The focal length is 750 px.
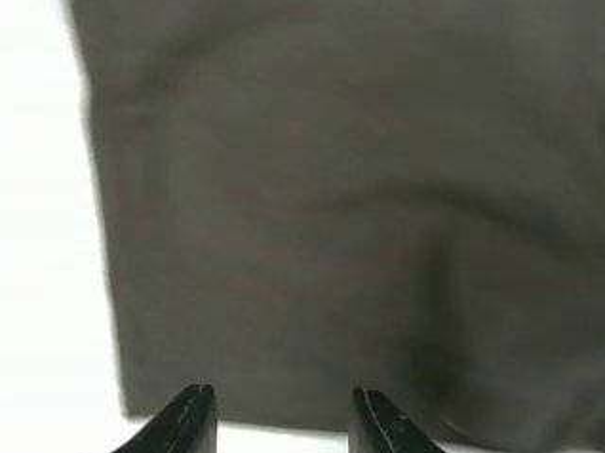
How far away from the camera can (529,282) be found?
0.664 feet

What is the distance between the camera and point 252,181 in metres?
0.211

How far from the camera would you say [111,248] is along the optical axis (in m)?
0.219

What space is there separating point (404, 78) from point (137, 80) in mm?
73

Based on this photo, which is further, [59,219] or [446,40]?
[59,219]

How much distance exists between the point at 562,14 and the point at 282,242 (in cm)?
9.3

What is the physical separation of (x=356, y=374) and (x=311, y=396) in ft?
0.051

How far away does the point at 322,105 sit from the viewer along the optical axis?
0.205 m

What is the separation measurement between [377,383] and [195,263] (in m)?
0.064

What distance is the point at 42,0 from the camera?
8.28 inches

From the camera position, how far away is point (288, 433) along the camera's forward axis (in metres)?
0.222

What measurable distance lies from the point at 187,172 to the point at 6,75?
0.059m

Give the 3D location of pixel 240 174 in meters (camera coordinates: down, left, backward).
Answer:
(-0.014, 0.018, -0.211)

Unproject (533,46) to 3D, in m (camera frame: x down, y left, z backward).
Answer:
(-0.045, -0.058, -0.196)

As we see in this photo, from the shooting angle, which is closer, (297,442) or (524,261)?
(524,261)

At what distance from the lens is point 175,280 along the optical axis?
218mm

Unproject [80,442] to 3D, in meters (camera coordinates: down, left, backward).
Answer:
(0.070, 0.071, -0.231)

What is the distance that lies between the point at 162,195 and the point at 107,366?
0.057 m

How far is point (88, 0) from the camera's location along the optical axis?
209mm

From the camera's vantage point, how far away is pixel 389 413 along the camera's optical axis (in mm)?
123
